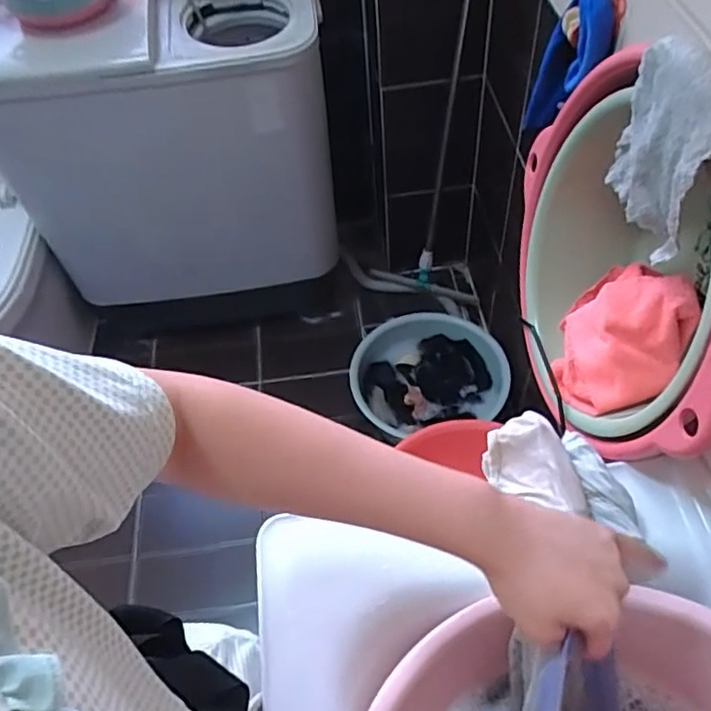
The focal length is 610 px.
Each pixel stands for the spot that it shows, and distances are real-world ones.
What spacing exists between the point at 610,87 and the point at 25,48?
1.144 m

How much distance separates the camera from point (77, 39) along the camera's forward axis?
3.863 ft

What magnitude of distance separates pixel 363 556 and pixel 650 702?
0.261 m

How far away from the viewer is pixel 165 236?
5.865 feet

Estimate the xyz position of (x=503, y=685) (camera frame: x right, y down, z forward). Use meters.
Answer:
(0.123, 0.276, 0.489)

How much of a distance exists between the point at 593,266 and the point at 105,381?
61.0 centimetres

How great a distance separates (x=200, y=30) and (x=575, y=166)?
3.521ft

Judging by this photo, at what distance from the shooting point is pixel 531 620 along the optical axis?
0.339m

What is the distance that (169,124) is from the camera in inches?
54.41

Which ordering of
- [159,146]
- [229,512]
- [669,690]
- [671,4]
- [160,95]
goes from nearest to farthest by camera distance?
[669,690] < [671,4] < [160,95] < [159,146] < [229,512]

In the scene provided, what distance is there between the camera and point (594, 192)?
2.185 ft

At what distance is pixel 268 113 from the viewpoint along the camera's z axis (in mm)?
1348

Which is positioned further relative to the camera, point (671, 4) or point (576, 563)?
point (671, 4)

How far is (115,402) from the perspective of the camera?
0.301 metres

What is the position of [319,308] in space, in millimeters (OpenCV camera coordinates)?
(-107, -140, 1866)

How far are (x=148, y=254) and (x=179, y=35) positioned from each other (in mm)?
691

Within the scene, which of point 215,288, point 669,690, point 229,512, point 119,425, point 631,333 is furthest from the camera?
point 215,288

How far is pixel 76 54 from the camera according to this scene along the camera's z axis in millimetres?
1188

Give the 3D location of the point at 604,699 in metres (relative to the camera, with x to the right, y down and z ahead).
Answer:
(0.175, 0.243, 0.409)

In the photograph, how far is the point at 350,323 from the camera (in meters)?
1.910

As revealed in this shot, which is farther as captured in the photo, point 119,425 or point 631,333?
point 631,333

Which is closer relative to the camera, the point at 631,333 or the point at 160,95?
the point at 631,333

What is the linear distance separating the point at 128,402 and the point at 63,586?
0.298 ft
